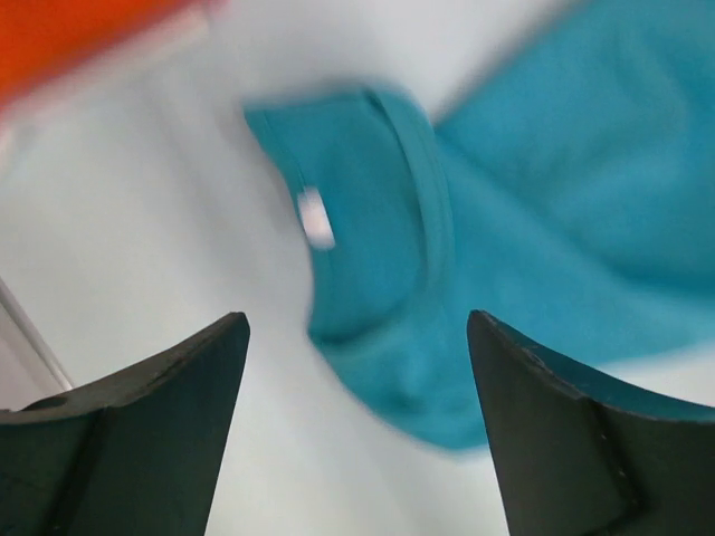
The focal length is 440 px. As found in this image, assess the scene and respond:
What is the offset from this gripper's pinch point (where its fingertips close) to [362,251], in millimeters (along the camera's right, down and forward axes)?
(1, -25, 113)

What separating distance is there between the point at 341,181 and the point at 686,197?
187mm

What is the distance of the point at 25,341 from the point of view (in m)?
0.312

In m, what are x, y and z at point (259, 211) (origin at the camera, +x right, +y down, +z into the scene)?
(-0.065, -0.033, 0.270)

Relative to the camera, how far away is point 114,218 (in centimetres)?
27.9

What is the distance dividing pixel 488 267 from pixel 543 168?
0.201ft

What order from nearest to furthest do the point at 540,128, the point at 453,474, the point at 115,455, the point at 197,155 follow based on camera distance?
the point at 115,455, the point at 540,128, the point at 197,155, the point at 453,474

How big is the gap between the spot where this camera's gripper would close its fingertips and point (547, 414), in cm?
7.4

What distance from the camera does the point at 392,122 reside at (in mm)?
232

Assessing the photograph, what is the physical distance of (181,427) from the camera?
0.094 meters

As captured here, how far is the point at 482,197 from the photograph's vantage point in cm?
23.6

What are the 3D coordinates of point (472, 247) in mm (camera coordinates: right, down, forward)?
(62, -10, 247)

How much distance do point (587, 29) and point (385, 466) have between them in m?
0.293

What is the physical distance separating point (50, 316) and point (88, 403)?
290 millimetres

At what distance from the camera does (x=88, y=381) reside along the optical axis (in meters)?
0.313

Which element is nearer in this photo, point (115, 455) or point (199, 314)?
point (115, 455)

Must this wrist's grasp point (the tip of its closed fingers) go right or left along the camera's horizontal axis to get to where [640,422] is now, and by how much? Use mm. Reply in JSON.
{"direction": "right", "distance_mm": 40}

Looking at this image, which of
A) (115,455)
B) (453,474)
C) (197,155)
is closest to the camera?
(115,455)

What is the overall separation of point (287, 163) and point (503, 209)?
125 millimetres

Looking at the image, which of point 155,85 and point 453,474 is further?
point 453,474

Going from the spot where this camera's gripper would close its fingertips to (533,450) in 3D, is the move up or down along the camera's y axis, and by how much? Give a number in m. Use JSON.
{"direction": "down", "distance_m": 0.024}

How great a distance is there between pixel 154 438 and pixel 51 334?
0.290 metres

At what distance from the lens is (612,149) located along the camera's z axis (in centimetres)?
22.6

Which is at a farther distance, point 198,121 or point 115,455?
point 198,121

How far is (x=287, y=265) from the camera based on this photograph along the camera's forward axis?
0.910ft

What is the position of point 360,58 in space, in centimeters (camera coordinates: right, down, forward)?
(-0.2, -11.5, 24.3)

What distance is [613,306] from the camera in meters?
0.244
